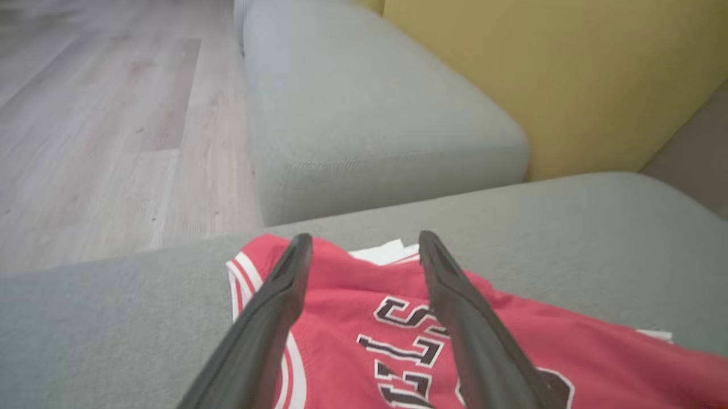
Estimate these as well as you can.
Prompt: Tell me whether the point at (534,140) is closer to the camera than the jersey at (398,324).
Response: No

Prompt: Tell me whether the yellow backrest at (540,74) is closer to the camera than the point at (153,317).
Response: No

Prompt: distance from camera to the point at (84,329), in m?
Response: 0.209m

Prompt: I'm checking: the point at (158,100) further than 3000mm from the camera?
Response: No

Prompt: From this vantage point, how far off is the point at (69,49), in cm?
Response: 145.3cm

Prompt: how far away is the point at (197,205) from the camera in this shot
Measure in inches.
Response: 31.4in

